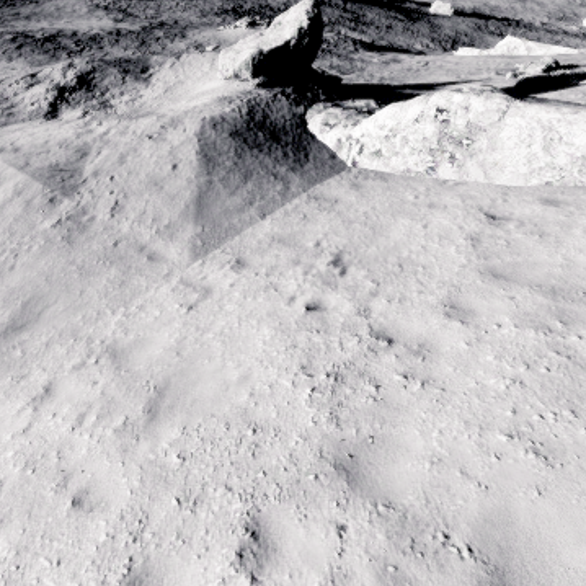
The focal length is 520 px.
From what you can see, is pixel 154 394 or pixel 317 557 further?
pixel 154 394

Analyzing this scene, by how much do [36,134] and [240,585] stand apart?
17464 mm

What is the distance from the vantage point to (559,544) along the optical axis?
4617mm

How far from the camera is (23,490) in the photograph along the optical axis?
616 centimetres

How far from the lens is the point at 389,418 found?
609cm

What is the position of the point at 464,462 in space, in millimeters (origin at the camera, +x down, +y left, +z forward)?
(1543, -1590, 5428)

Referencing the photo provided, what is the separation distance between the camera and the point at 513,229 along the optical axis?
9413 millimetres

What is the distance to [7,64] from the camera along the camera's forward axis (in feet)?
114

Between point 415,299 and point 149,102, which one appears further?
point 149,102

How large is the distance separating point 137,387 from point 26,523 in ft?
6.91

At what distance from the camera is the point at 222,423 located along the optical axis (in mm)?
6512

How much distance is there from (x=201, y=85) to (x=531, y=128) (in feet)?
50.8

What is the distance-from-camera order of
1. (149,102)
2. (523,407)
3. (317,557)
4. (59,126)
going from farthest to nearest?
(149,102)
(59,126)
(523,407)
(317,557)

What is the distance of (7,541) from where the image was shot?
5.60m

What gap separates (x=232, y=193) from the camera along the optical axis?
12509 millimetres

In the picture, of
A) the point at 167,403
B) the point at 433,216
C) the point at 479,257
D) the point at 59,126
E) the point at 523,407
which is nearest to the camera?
the point at 523,407

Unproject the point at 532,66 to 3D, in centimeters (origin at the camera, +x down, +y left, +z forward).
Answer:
(-1166, -1219, 2623)

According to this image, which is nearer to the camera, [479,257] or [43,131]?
[479,257]

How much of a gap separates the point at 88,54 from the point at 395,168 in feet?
120

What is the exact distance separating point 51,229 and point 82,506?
7.78 metres

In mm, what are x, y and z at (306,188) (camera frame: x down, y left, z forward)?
(-2697, -313, 13070)

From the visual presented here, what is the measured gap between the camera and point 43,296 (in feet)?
32.4

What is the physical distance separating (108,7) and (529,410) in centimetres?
8273
